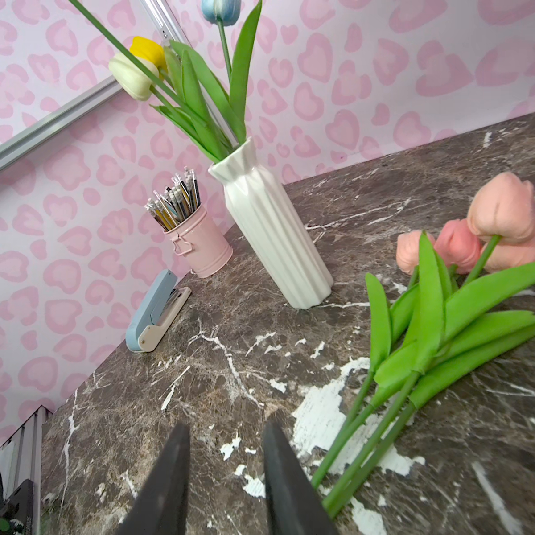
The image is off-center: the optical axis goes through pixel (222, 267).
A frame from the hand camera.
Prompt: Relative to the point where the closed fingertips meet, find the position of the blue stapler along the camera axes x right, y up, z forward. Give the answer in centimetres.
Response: -12.0, -1.1, 43.3

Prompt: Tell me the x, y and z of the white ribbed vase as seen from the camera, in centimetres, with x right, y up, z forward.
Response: 4.9, 3.4, 30.3

